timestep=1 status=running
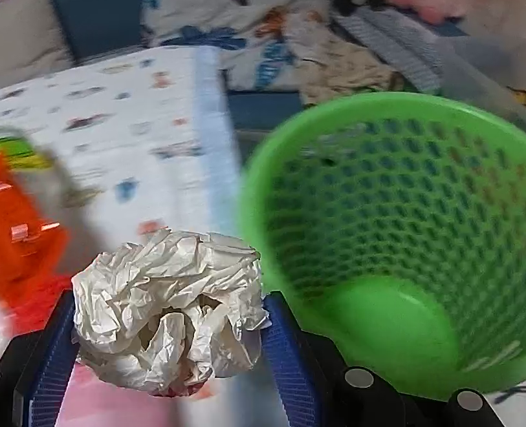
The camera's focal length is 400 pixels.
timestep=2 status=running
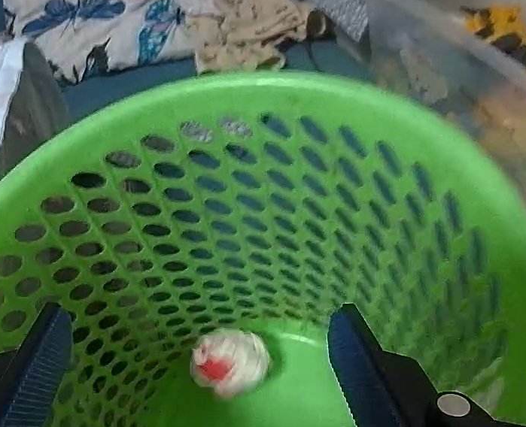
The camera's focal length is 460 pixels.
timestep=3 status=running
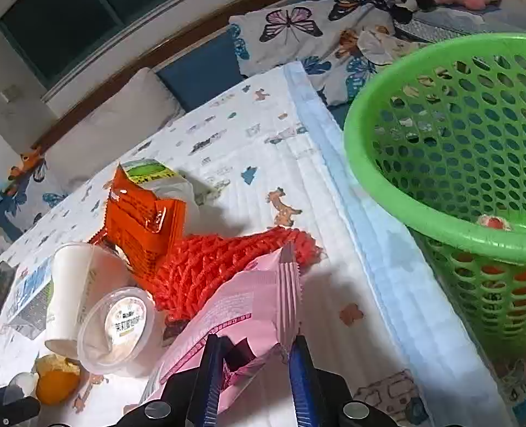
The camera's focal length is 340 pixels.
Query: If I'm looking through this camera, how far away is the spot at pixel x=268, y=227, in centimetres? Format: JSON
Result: {"answer_cm": 27.5}
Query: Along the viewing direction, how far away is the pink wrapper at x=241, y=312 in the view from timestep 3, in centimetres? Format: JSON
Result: {"answer_cm": 12.3}
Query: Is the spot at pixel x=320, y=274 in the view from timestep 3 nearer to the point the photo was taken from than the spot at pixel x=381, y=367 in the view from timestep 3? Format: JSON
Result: {"answer": false}
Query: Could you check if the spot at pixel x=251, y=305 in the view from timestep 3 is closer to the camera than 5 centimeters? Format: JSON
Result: {"answer": false}
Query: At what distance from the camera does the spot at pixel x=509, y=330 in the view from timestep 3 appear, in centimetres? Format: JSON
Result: {"answer_cm": 22.9}
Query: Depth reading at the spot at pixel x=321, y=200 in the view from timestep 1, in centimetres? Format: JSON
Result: {"answer_cm": 39.5}
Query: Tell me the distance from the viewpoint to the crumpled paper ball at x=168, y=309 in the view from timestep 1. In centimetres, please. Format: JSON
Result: {"answer_cm": 10.6}
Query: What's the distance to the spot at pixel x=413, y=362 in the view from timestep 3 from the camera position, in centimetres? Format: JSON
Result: {"answer_cm": 14.6}
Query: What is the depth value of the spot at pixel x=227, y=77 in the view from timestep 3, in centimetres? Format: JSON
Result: {"answer_cm": 131.1}
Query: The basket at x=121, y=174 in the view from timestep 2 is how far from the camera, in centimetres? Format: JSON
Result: {"answer_cm": 28.2}
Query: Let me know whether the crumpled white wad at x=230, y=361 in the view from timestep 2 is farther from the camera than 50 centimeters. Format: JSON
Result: {"answer": false}
